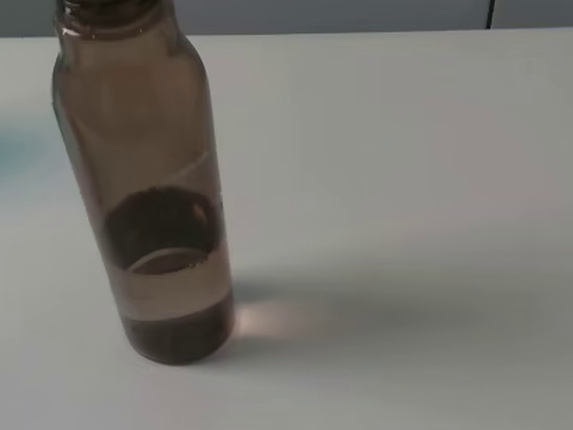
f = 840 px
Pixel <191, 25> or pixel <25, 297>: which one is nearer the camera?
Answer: pixel <25, 297>
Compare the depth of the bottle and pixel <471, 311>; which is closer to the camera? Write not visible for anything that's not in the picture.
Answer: the bottle
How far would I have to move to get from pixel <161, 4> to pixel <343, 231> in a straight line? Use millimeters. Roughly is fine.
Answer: 225 mm
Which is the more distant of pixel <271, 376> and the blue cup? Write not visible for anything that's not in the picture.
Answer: not visible
